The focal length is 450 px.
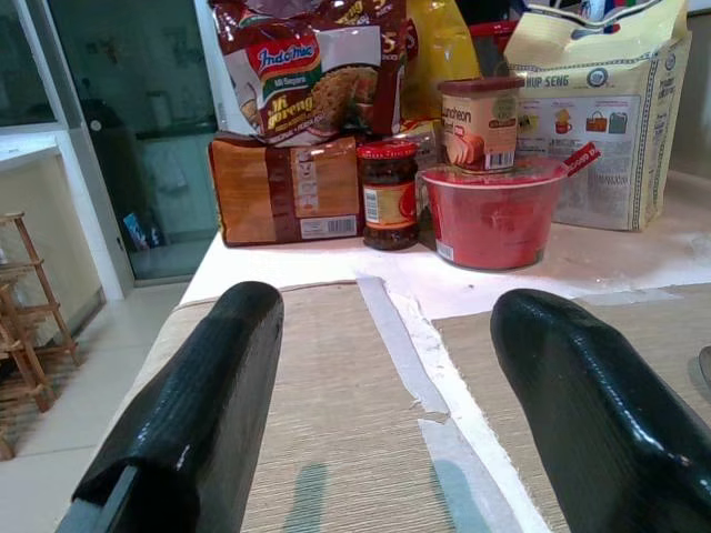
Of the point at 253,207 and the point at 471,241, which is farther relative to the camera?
the point at 253,207

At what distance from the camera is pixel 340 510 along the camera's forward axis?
19.9 cm

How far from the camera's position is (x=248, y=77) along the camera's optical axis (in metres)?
0.47

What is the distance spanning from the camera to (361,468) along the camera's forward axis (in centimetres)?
22.0

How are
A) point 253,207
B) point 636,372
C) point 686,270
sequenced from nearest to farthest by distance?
point 636,372 → point 686,270 → point 253,207

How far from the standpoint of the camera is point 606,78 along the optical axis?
0.42m

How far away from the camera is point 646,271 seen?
0.39 metres

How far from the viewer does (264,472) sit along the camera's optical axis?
220mm

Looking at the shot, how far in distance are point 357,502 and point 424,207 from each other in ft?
1.20

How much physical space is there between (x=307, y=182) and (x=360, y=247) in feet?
0.31

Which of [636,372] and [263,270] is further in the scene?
[263,270]

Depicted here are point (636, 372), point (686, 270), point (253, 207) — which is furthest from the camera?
point (253, 207)

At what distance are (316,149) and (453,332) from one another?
10.52 inches

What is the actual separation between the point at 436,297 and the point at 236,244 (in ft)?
0.88

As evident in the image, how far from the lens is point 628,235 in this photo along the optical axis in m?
0.47

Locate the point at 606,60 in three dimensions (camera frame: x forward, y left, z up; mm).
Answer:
(420, -233, 193)

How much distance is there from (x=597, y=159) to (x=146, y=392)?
19.43 inches

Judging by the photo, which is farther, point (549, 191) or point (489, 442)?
point (549, 191)

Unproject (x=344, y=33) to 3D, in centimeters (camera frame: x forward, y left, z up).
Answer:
(44.1, 1.6, 22.9)

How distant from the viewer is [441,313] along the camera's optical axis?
356 mm

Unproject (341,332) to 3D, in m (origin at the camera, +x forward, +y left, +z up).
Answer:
(0.340, 0.015, -0.052)

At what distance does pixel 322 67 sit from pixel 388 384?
339 millimetres

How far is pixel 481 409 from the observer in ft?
0.83
